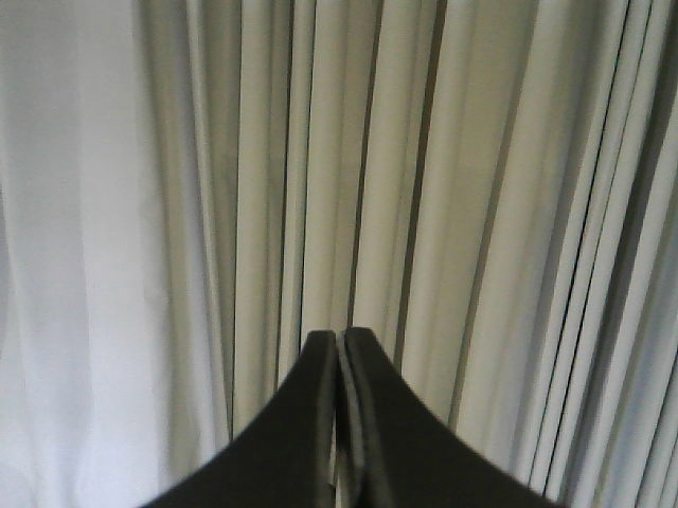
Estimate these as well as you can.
Is point (x=535, y=330) at less than 1.7 metres from the camera? Answer yes or no.

Yes

I want to know how far point (x=410, y=165) is from the camera. Give it in m. Just the number.

1.004

How far into the scene is point (x=377, y=177), counting from the camera in m? Just the number.

0.975

Point (x=387, y=85) vs point (x=306, y=328), which is nearer the lens?

point (x=387, y=85)

Measure how far point (x=387, y=85) and point (x=410, y=165) are from each other. Give it in m. Just the number.

0.169

Let me check the distance from point (x=556, y=270) to point (x=377, y=177). Give it in m. Just the number.

0.388

Point (x=657, y=186) — depth in m? Just the number.

0.949

